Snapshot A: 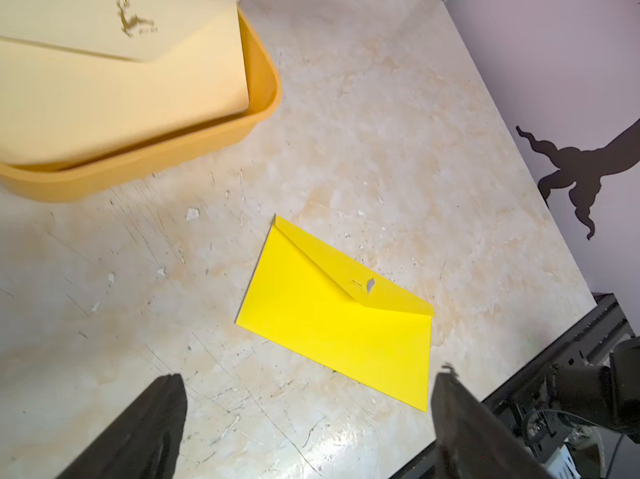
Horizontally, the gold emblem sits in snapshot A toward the left.
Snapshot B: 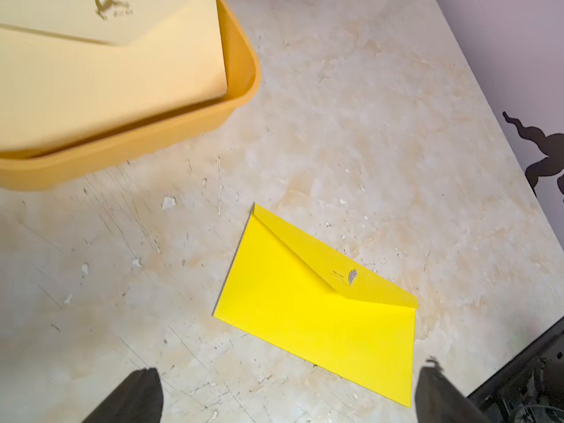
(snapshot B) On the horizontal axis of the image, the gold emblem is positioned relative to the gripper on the left.
